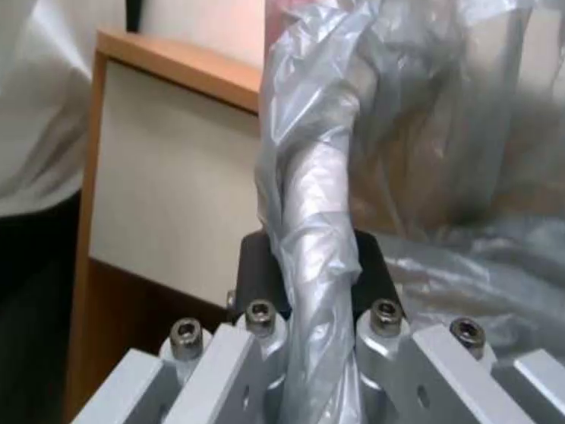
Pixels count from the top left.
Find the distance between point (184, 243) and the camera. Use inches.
13.3 inches.

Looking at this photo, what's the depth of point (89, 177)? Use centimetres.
32.8 centimetres.

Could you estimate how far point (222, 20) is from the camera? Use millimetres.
601 millimetres.

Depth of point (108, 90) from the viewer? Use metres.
0.309 metres.

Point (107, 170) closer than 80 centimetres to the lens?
Yes.

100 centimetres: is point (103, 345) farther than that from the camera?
No.

